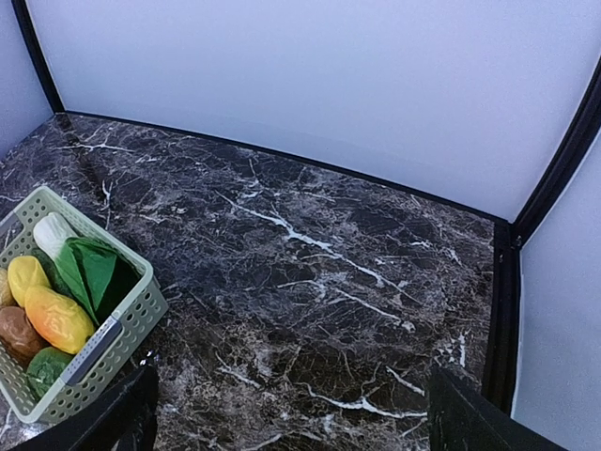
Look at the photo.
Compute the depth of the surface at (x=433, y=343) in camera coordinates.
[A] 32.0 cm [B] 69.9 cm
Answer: A
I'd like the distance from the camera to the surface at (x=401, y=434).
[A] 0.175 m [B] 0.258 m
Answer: B
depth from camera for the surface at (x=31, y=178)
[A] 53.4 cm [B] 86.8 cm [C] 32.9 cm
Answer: A
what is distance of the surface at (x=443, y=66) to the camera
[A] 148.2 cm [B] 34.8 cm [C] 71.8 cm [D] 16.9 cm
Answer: B
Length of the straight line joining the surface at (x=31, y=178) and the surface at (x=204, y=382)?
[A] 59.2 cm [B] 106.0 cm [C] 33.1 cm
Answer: A
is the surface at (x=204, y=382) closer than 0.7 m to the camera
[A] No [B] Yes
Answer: B
